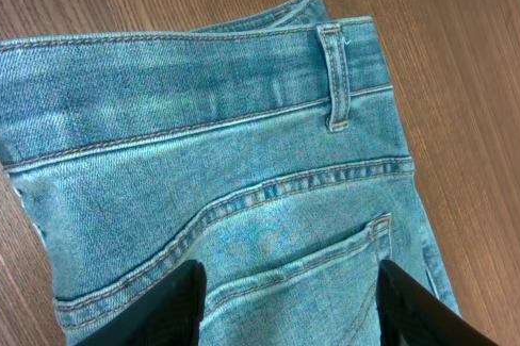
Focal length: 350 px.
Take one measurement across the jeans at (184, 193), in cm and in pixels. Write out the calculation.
Actual size ~ 23.2 cm
Edges: (30, 218), (411, 157)
Apparent size = sqrt((411 - 30)**2 + (218 - 157)**2) = 386 px
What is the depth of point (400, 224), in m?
0.249
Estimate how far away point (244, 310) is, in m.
0.187
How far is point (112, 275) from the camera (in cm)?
15.5
